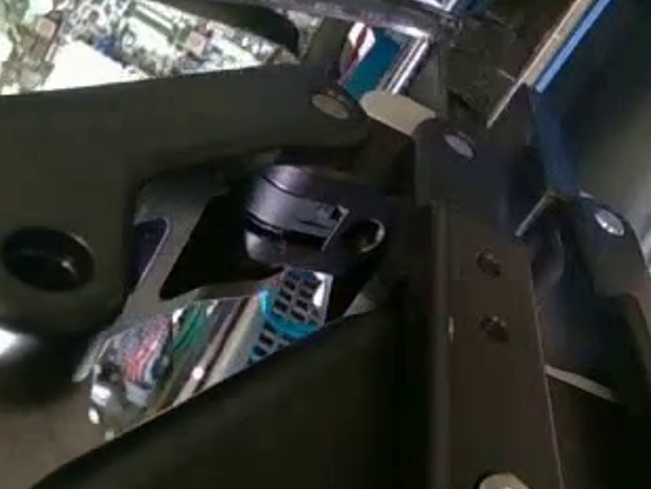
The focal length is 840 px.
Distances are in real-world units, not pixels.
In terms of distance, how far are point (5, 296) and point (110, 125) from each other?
0.026m

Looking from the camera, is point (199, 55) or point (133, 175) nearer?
point (133, 175)

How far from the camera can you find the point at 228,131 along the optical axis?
97mm

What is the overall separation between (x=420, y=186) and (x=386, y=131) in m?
0.016

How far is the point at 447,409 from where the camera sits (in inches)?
2.83

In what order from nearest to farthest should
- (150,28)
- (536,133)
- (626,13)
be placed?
1. (536,133)
2. (626,13)
3. (150,28)

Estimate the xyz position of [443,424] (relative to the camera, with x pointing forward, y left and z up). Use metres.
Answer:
(0.070, -0.010, -0.015)

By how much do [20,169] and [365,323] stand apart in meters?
0.036

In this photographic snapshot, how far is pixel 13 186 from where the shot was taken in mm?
78

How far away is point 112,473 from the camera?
65 millimetres

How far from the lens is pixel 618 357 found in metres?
0.094

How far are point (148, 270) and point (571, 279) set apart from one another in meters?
0.053

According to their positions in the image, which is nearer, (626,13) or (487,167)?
(487,167)

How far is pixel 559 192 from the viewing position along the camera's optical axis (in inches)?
4.84

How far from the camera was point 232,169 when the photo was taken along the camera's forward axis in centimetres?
9.8

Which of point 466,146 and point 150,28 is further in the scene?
point 150,28

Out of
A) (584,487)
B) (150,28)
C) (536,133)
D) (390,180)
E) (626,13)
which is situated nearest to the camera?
(584,487)

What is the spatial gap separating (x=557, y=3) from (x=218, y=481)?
0.420ft

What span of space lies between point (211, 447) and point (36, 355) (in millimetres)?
15

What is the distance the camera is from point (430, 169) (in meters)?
0.111

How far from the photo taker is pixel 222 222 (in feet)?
0.354

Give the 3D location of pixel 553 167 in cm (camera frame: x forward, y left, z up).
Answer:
(13.0, -3.6, 1.2)

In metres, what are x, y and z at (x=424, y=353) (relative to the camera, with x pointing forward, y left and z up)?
(0.079, -0.009, -0.010)
